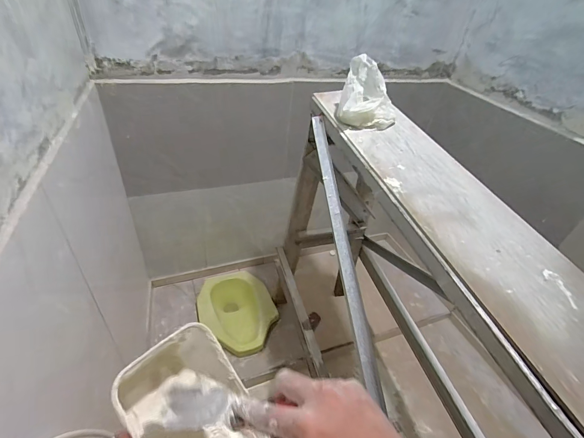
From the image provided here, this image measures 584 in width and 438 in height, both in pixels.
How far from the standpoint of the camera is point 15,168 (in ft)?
1.835

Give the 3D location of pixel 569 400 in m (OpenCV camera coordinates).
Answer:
(0.327, 0.214, 0.382)

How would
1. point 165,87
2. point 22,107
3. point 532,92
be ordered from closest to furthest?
point 22,107
point 165,87
point 532,92

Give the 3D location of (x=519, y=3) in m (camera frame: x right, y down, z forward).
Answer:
(0.907, -0.858, 1.288)

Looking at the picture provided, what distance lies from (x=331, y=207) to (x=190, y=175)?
2.641 ft

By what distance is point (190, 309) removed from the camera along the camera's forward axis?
156.6cm

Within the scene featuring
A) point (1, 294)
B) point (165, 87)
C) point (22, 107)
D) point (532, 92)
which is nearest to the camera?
point (1, 294)

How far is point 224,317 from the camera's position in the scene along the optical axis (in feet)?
5.064

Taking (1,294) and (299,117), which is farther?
(299,117)

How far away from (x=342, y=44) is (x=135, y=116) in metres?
0.850

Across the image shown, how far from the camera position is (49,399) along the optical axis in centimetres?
58.0

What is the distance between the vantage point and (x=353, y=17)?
1265mm

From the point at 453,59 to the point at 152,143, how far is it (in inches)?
56.72

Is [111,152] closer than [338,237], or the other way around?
[338,237]

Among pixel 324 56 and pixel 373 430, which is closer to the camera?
pixel 373 430

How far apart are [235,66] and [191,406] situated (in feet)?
3.926

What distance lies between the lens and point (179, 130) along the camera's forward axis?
1.282m

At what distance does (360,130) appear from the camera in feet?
2.657

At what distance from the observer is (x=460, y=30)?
4.897 ft

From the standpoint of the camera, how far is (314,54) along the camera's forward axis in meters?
1.290

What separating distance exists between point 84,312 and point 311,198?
2.419ft

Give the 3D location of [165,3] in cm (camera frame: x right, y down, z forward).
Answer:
(-40.4, -68.6, 102.9)

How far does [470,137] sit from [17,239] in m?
1.751
